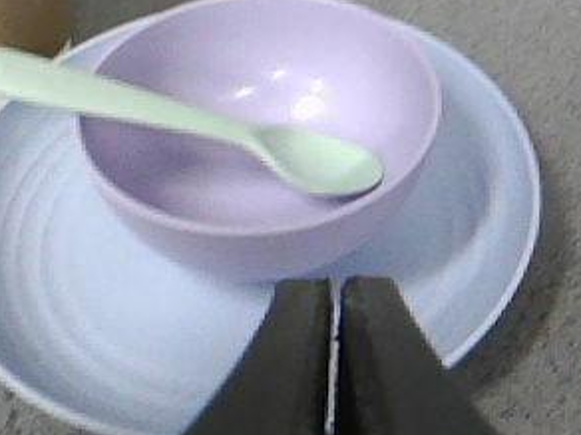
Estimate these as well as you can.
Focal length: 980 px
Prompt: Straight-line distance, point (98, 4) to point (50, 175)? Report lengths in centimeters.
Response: 14 centimetres

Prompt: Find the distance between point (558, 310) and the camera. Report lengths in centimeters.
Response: 36 centimetres

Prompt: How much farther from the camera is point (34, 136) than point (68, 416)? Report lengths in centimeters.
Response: 10 centimetres

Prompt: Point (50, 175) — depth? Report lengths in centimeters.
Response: 40 centimetres

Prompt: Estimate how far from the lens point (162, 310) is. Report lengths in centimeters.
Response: 36 centimetres

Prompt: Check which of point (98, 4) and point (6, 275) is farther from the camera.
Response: Point (98, 4)

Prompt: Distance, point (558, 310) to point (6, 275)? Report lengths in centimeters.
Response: 20 centimetres

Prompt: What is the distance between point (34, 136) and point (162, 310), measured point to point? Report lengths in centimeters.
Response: 10 centimetres

